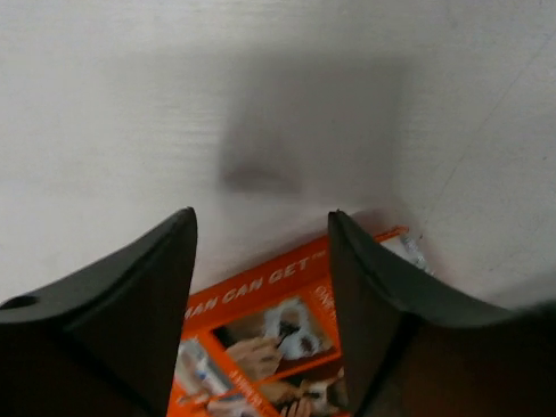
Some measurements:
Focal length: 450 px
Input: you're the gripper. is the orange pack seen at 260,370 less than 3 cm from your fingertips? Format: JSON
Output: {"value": false}
